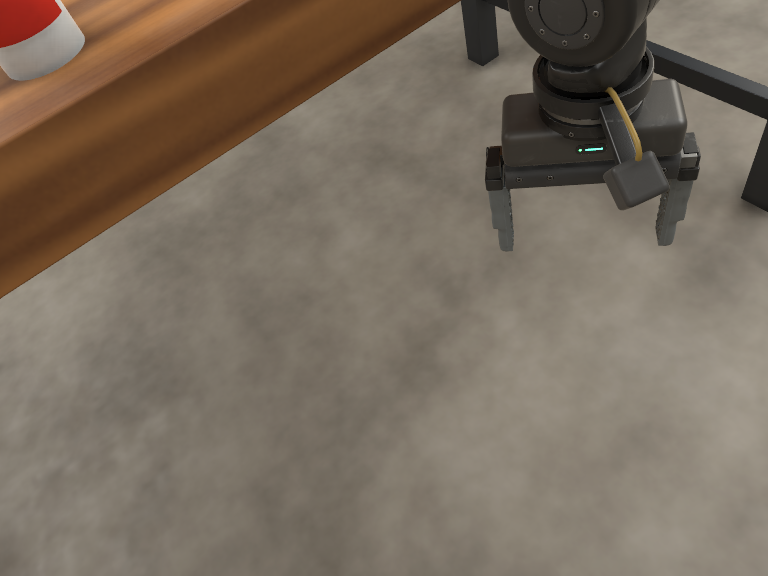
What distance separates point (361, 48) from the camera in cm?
37.0

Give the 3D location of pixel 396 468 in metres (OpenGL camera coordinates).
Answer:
(0.021, -0.305, -1.035)

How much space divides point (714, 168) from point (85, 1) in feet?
4.099

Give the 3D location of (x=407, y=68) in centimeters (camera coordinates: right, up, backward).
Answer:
(6.6, 61.2, -170.5)

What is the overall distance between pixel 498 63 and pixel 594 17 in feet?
4.654

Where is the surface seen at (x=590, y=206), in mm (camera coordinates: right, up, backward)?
(430, 170, -1275)

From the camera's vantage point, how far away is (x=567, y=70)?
339 mm

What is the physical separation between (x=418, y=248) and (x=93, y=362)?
74.4 centimetres

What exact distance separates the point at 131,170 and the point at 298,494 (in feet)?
2.728

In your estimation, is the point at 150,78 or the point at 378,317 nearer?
the point at 150,78

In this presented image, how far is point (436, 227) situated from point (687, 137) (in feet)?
3.056

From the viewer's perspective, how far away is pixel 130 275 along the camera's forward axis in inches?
57.42

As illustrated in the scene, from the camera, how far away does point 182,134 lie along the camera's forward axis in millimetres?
332

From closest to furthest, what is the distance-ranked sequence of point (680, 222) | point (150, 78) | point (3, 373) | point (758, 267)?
point (150, 78)
point (758, 267)
point (680, 222)
point (3, 373)

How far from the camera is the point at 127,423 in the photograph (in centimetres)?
121.0

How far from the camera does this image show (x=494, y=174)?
0.438 m

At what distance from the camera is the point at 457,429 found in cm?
105.2

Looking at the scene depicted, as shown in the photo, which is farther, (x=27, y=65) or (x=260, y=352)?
(x=260, y=352)

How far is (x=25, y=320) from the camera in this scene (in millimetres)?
1447

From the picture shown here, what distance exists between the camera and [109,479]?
45.05 inches

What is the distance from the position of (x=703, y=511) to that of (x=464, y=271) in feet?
1.931

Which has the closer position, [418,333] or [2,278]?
[2,278]

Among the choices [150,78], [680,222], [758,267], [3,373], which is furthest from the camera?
[3,373]
